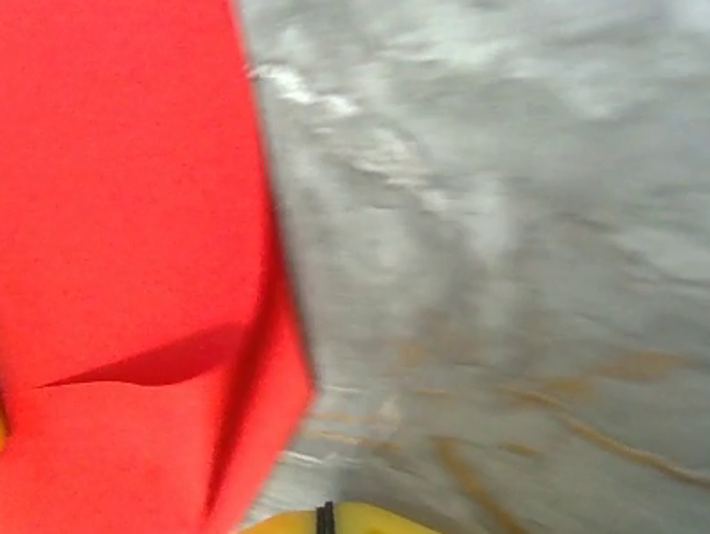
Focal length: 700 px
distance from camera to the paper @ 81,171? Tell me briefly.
The paper @ 81,171 has a depth from the camera of 11.5 centimetres.
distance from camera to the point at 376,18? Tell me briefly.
The point at 376,18 has a depth from the camera of 8.1 centimetres.
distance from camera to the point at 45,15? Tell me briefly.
The point at 45,15 has a depth from the camera of 11.3 centimetres.
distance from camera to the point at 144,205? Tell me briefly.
The point at 144,205 has a depth from the camera of 10.7 centimetres.
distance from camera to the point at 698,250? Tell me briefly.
The point at 698,250 has a depth from the camera of 6.6 centimetres.
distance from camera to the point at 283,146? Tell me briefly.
The point at 283,146 has a depth from the camera of 9.1 centimetres.
